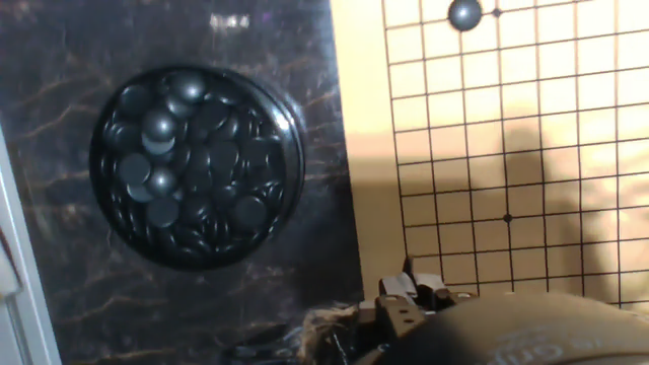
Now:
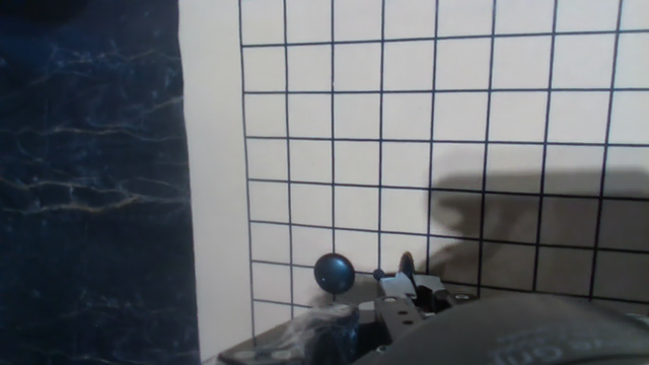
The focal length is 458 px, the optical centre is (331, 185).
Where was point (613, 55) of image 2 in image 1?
out of view
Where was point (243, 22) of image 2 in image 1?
[407, 242]
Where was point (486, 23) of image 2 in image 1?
[576, 236]
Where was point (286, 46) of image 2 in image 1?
[440, 255]
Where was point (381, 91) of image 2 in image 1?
[511, 279]
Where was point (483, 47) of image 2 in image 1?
[576, 250]
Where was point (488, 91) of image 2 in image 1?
[582, 275]
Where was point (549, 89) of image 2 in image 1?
[618, 272]
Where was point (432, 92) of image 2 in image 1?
[545, 278]
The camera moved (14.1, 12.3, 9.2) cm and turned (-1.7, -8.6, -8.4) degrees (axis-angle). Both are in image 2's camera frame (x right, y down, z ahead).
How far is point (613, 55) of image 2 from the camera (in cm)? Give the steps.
Match in image 1: out of view, so can't triangulate
Estimated depth ≈ 18.6 cm
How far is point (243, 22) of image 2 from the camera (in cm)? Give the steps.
Match in image 1: (407, 242)
Lens distortion: small
With the camera's turn undone = (407, 242) rotated by (1.7, 8.6, 8.4) degrees = (471, 246)
Parallax in x = 471 - 243 = 228 px
Pixels from centre = 471 - 331 = 140 px
Depth = (focal length × move right - pixels from centre × move ahead) / parallax = (458 × 14.1 - 140 × 9.2) / 228 = (6457.8 - 1288) / 228 = 5169.8 / 228 = 22.7 cm
